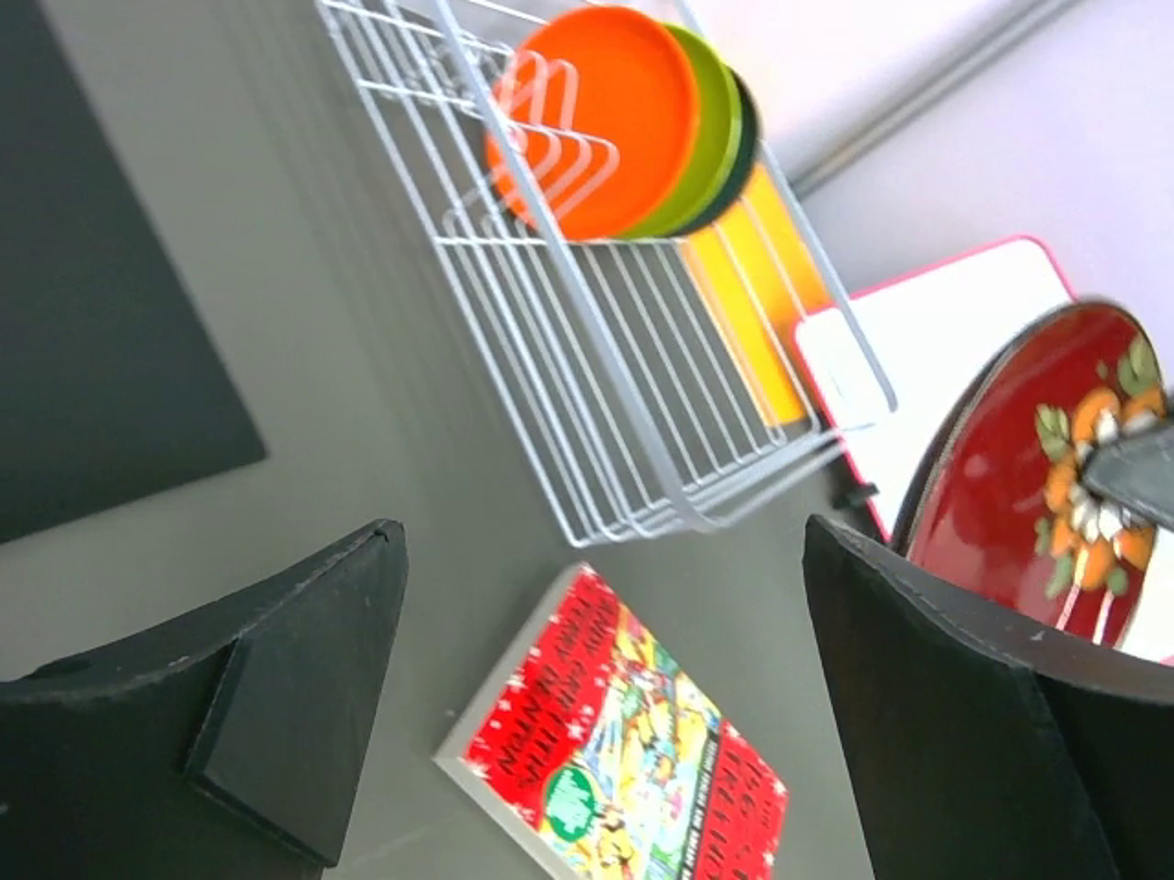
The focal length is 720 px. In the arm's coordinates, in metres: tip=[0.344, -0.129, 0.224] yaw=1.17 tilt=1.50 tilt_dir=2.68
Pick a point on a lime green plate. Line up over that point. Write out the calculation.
Lime green plate: at (719, 132)
Going straight down, the gripper lands at: (273, 715)
Gap right in the image ~ 0.149 m
Gap up in the image ~ 0.368 m
Image right, in the arm's axes = (cos(yaw), sin(yaw)) = (cos(1.17), sin(1.17)) = (0.390, 0.921)
Image up, in the arm's axes = (-sin(yaw), cos(yaw)) = (-0.921, 0.390)
Move = gap right * image right + gap up * image up = 0.149 * (0.390, 0.921) + 0.368 * (-0.921, 0.390) = (-0.281, 0.281) m
Goal = tip + move = (0.344, -0.129) + (-0.281, 0.281) = (0.063, 0.152) m
Distance to move = sqrt((-0.281)**2 + 0.281**2) = 0.397 m
Lined up before the move (within 0.02 m)? 0.397 >= 0.02, so no
